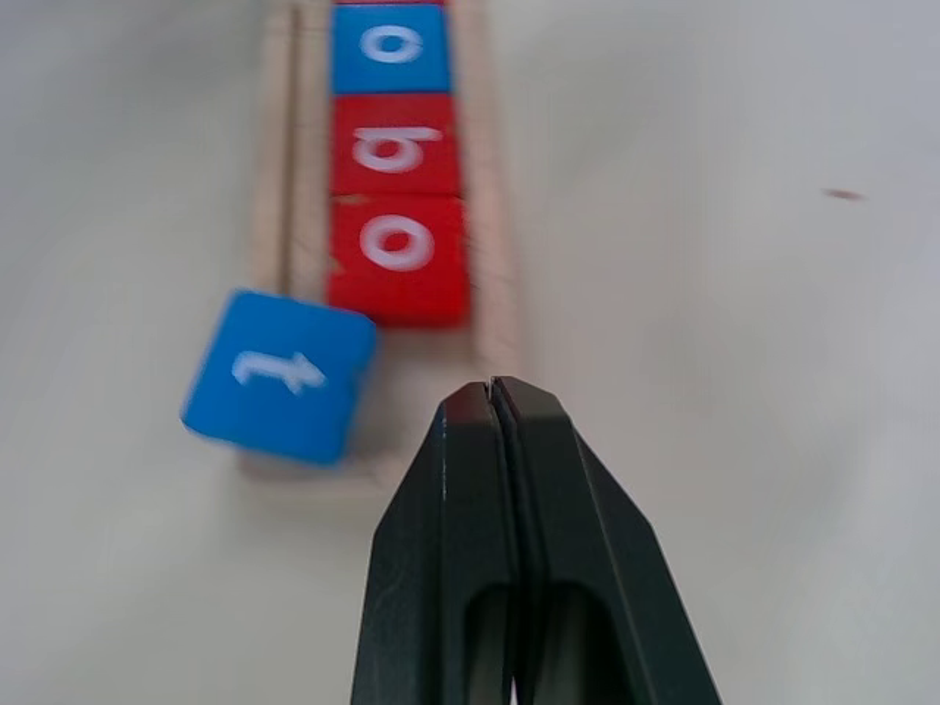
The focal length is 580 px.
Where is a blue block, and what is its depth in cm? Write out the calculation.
Pixel: (275, 389)
Edges: (207, 352), (357, 398)
Size in pixels = √((357 - 207)² + (398 - 352)²) = 157 px
Real size ≈ 3.1 cm
Depth = focal length · real size / size in pixels = 580 · 3.1 / 157 = 11.5 cm
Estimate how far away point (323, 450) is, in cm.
10.7
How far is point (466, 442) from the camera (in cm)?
7.2
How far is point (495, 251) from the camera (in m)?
0.140
